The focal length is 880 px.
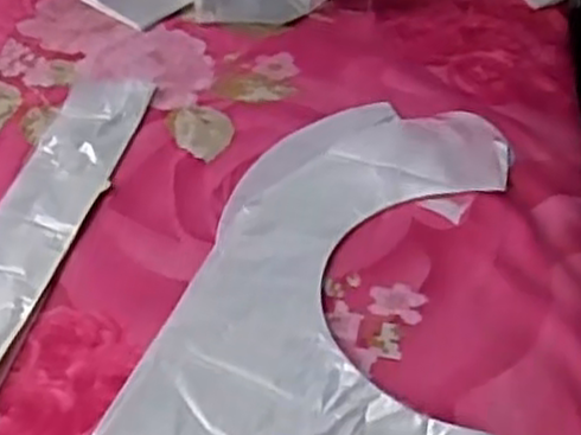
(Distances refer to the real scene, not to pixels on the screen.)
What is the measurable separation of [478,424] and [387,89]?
0.292m

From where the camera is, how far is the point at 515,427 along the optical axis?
1.486ft

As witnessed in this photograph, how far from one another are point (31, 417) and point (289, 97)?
313 millimetres

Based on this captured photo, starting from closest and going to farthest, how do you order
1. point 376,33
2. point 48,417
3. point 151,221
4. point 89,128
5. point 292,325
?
point 48,417
point 292,325
point 151,221
point 89,128
point 376,33

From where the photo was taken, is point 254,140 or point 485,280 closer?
point 485,280

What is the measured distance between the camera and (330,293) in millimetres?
517

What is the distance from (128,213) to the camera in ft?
1.853

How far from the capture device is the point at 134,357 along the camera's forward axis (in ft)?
1.584

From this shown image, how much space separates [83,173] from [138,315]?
5.18 inches

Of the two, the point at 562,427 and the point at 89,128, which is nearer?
the point at 562,427

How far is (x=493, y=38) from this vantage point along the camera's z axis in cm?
73.1

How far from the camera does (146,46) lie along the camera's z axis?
70.3 centimetres

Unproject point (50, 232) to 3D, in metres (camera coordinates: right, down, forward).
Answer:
(-0.148, 0.009, 0.546)

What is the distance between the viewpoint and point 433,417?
447 millimetres

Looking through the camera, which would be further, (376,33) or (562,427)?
(376,33)

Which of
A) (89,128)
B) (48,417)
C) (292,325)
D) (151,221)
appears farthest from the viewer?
(89,128)

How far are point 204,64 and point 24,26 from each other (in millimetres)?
163

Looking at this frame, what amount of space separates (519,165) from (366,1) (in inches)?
9.78

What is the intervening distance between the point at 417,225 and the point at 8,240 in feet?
0.832

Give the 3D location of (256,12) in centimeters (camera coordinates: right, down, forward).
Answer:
(-2.9, -17.5, 73.6)

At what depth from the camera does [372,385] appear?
18.18 inches

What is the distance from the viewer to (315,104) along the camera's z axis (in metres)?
0.653

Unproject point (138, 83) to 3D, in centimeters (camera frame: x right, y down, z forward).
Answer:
(-11.5, -10.1, 65.6)
